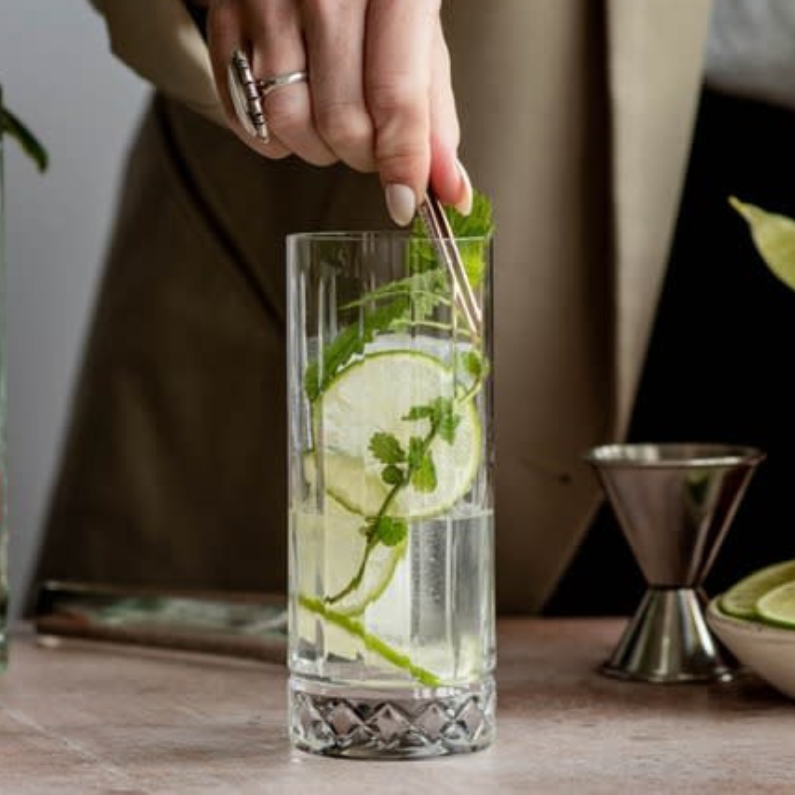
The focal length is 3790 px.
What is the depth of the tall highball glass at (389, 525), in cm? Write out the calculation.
Endpoints: (392, 231), (389, 757)
Actual size ≈ 16.0 cm
Apparent size = √((392 - 389)² + (757 - 231)²) = 526 px
Distance from the camera = focal length × actual size / apparent size = 3790 × 16.0 / 526 = 115.3 cm
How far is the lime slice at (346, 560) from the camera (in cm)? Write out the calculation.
Endpoints: (296, 555), (408, 555)
Actual size ≈ 3.4 cm
Apparent size = 408 - 296 = 112 px
Distance from the camera = focal length × actual size / apparent size = 3790 × 3.4 / 112 = 115.1 cm
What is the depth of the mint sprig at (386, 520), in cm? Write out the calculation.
Endpoints: (420, 406), (341, 600)
Actual size ≈ 6.3 cm
Apparent size = √((420 - 341)² + (600 - 406)²) = 209 px
Distance from the camera = focal length × actual size / apparent size = 3790 × 6.3 / 209 = 114.2 cm
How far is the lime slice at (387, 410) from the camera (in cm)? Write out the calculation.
Endpoints: (407, 349), (407, 519)
Actual size ≈ 5.1 cm
Apparent size = 519 - 349 = 170 px
Distance from the camera = focal length × actual size / apparent size = 3790 × 5.1 / 170 = 113.7 cm
